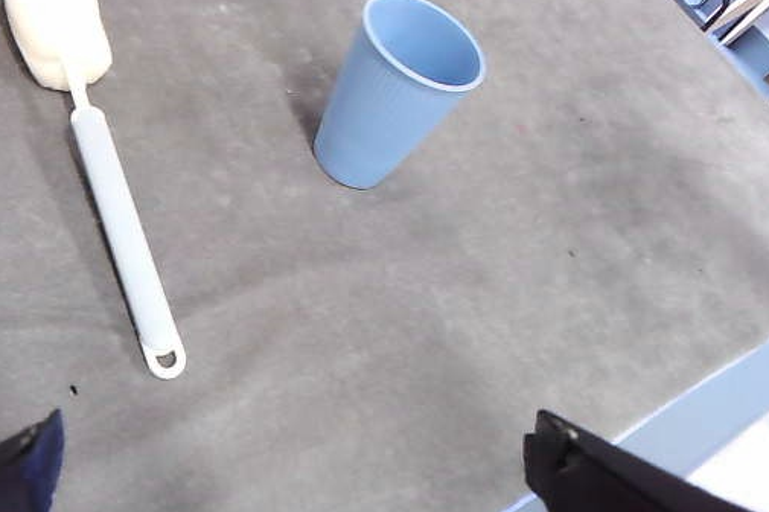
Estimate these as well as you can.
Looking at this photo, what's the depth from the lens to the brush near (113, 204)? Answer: I'd estimate 36.9cm.
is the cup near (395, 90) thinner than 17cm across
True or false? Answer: True
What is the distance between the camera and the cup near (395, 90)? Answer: The depth is 40.2cm.
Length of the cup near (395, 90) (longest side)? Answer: I make the cup near (395, 90) about 12.3cm.
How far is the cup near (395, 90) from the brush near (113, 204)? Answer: Approximately 17.3cm.
